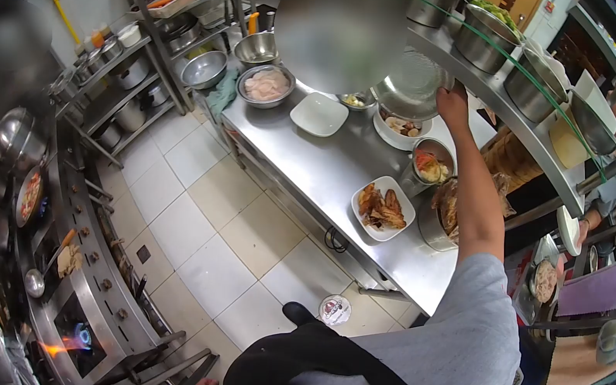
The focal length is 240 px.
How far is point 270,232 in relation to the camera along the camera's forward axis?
4.728 ft

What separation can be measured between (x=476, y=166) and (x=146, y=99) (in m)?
2.001

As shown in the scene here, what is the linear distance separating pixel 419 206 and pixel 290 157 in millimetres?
1032

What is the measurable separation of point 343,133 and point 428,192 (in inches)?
12.43

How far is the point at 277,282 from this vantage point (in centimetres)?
135.8

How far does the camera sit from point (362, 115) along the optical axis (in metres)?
0.732

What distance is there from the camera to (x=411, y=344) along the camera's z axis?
20.8 cm

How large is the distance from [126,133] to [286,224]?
1519mm

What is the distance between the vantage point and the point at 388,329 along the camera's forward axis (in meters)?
1.314

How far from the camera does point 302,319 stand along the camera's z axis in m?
1.290

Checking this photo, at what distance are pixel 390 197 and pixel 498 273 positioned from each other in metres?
0.403

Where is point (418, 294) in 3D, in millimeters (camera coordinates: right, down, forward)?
(303, 278, 555)

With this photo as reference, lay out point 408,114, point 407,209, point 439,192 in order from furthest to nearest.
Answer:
1. point 408,114
2. point 407,209
3. point 439,192

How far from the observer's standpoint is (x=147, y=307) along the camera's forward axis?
3.500ft

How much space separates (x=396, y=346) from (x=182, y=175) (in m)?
1.760

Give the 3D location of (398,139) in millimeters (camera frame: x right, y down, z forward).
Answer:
(283, -164, 697)

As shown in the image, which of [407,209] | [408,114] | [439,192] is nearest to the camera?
[439,192]

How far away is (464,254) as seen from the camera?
0.304 meters

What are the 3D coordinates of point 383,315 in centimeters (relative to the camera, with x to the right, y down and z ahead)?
(48.3, 78.2, 131.4)

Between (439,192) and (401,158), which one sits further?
(401,158)

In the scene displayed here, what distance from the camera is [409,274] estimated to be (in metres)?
0.590
